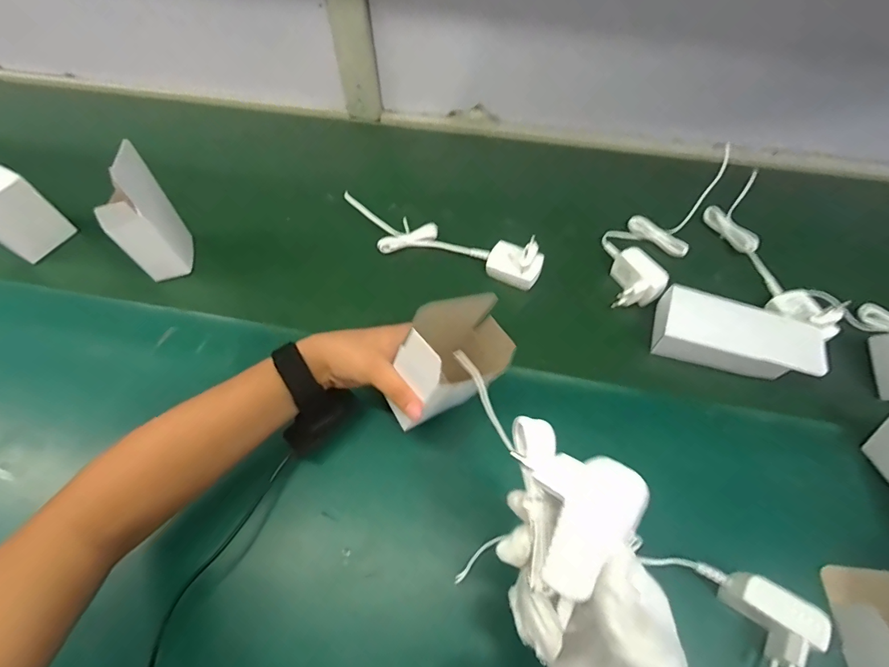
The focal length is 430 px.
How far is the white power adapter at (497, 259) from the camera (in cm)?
52.4
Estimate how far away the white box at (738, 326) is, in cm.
44.2
